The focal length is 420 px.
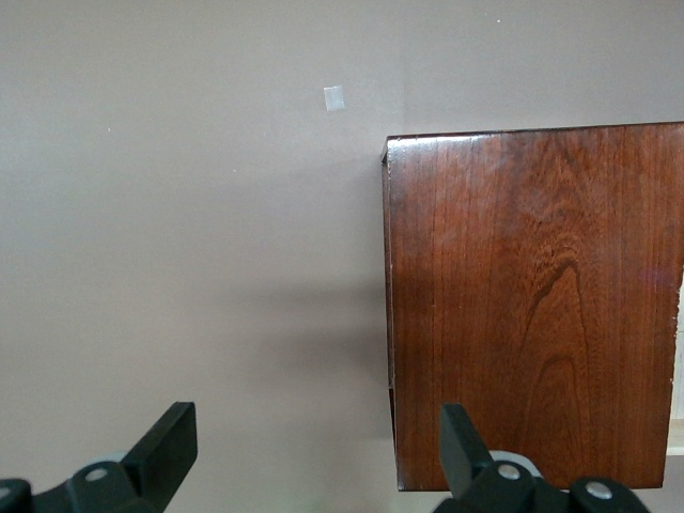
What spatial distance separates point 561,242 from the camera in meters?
0.362

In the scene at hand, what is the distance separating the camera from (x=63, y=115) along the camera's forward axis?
0.571 m

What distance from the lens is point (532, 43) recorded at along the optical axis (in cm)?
52.8

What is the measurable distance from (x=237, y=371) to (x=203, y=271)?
158 millimetres

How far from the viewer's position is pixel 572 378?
38.4cm

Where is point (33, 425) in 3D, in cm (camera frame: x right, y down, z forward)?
(-49.6, 26.2, 65.3)

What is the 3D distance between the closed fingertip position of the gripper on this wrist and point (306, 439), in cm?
52.0

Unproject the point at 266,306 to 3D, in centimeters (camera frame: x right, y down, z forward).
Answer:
(-11.5, 6.5, 60.4)

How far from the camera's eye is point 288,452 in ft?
2.104

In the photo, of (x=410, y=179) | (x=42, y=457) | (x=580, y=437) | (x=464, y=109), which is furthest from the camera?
(x=42, y=457)

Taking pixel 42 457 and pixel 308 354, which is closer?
pixel 308 354

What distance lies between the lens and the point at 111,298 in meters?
0.613

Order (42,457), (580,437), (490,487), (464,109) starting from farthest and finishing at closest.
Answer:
(42,457), (464,109), (580,437), (490,487)

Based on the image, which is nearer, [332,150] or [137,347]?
[332,150]

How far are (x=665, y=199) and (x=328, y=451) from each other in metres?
0.541

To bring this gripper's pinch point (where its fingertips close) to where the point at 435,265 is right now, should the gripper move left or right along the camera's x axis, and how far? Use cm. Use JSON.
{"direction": "right", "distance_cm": 9.1}

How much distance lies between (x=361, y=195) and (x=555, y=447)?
36.9cm

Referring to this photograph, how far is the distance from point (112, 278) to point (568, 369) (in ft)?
1.968

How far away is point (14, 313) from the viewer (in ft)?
2.046

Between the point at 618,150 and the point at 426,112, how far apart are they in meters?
0.257

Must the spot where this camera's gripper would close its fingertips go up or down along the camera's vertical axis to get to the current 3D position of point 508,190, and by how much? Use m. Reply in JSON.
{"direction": "up", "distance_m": 0.123}

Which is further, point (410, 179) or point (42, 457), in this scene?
point (42, 457)

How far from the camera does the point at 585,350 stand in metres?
0.379

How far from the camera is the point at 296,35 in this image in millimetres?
539

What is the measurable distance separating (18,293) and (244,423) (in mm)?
393

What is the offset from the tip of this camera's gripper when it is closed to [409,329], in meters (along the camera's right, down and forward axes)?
(0.070, 0.001, 0.218)

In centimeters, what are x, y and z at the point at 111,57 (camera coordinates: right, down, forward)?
(-31.6, -27.6, 55.4)
